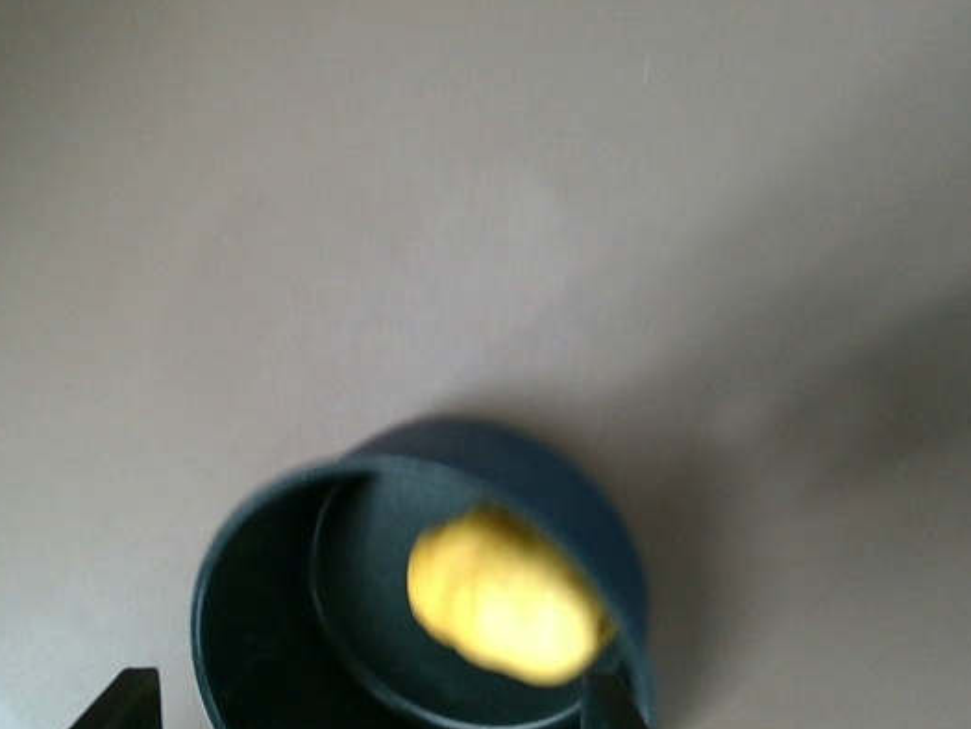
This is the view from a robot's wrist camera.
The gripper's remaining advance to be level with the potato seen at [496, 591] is 3.6 in.
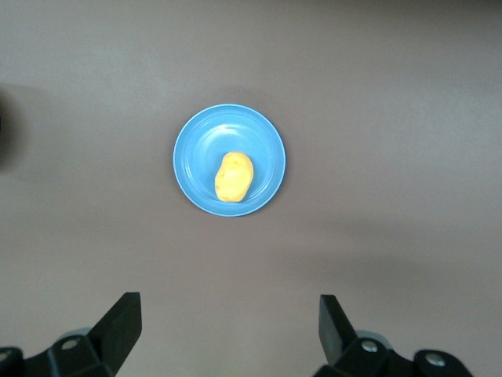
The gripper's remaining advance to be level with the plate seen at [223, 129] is 15.4 in.
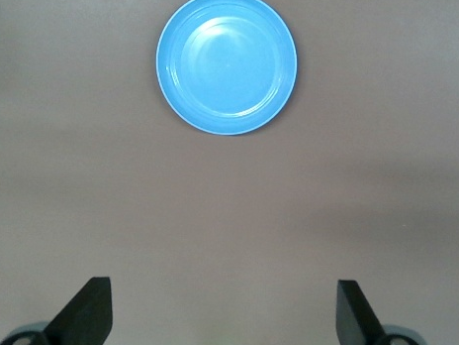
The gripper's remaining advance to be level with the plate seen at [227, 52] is 15.8 in.
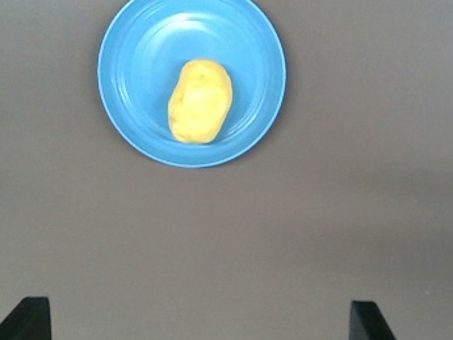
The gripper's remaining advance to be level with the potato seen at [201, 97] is 13.9 in.
